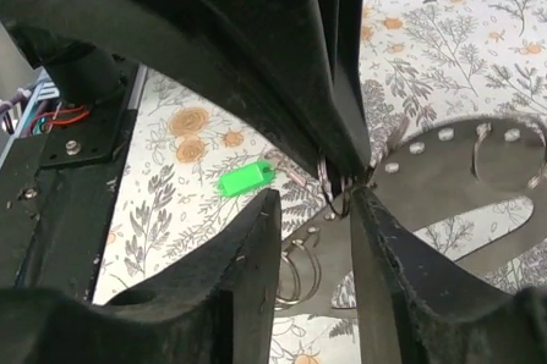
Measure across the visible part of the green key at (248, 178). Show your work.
Physical size ≈ 5.0 cm
Edge pixels: (219, 193), (273, 166)
Size in pixels = sqrt((273 - 219)^2 + (193 - 166)^2) = 60 px
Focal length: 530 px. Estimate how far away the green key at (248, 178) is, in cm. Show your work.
Distance = focal length * physical size / size in pixels = 530 * 5.0 / 60 = 44.2 cm
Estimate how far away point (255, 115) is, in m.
0.125
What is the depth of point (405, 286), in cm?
8.0
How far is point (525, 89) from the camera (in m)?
0.475
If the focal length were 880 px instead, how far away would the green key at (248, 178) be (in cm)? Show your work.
Distance = focal length * physical size / size in pixels = 880 * 5.0 / 60 = 73.3 cm
